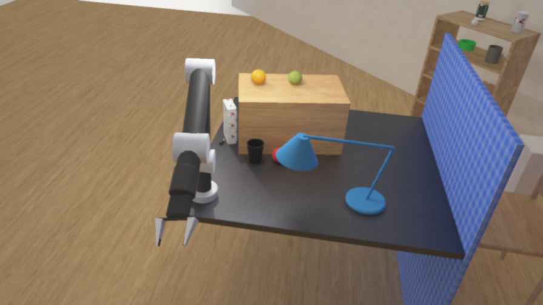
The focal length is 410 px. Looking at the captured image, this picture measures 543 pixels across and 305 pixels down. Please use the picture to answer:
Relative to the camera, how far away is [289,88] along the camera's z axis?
1.82m

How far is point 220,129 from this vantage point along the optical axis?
2.00 meters

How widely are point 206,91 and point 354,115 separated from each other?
1096 millimetres

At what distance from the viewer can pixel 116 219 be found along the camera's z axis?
8.249 feet

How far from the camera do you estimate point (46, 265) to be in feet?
7.23

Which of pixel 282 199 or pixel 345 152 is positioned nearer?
pixel 282 199

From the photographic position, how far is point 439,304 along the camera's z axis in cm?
159.7

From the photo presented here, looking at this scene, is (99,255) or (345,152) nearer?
(345,152)

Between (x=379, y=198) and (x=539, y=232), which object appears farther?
(x=539, y=232)

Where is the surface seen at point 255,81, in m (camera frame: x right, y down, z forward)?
(-0.070, -0.310, 1.803)

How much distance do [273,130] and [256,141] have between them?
87 mm

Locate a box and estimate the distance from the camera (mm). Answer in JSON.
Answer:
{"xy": [229, 121], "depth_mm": 1830}

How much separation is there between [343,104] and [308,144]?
0.43 meters

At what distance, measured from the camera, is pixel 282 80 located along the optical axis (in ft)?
6.20

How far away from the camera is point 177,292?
6.895 feet

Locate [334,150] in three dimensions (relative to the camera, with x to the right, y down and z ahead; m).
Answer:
(0.281, -0.007, 1.857)

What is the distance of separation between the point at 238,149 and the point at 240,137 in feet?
0.22

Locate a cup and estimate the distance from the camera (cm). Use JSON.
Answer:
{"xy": [255, 150], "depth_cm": 172.7}

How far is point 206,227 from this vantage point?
2.50 metres
